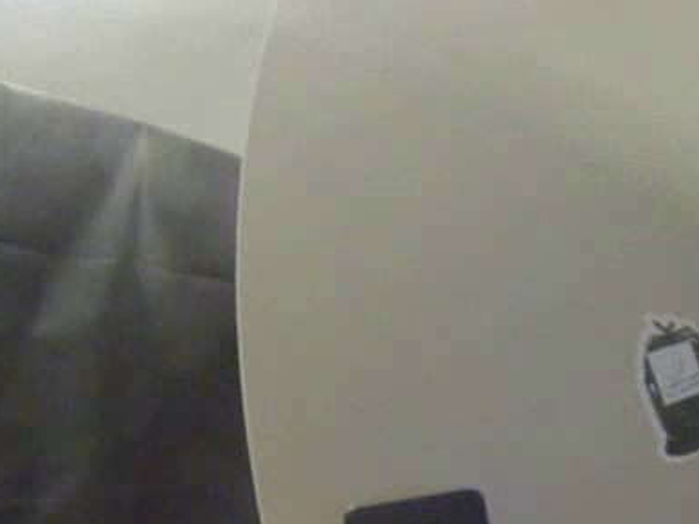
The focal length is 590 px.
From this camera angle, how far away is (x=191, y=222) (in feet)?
3.402

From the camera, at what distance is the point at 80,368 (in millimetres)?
762

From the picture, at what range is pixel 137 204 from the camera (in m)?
0.958

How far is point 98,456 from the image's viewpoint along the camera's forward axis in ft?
2.366

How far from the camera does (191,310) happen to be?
95.6 centimetres

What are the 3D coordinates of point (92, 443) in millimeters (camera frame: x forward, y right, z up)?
(724, -368, -235)

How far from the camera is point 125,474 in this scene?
73.5 cm

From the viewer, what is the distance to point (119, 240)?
2.958 feet

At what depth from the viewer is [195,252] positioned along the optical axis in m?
1.014

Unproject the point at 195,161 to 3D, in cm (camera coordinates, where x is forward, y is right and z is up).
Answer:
(110.0, -30.5, 23.3)

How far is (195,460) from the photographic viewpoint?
82.4 centimetres

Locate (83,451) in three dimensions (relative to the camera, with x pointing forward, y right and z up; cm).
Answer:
(71.0, -37.8, -24.0)
